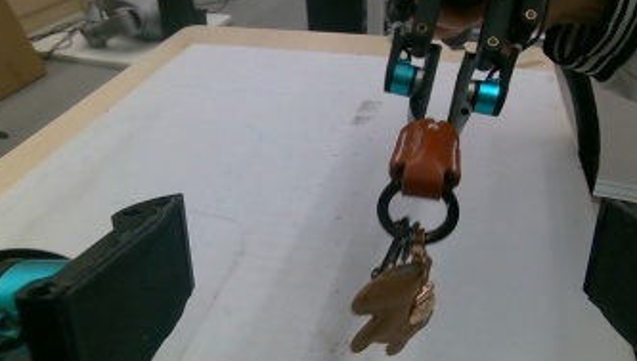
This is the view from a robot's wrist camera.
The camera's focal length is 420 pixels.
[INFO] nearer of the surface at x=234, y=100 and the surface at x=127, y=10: surface at x=234, y=100
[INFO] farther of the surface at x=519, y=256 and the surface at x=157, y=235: surface at x=519, y=256
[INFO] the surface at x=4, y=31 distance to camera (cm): 198.1
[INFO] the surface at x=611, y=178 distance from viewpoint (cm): 99.4
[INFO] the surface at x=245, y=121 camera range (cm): 45.7
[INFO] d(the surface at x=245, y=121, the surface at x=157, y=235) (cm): 38.9
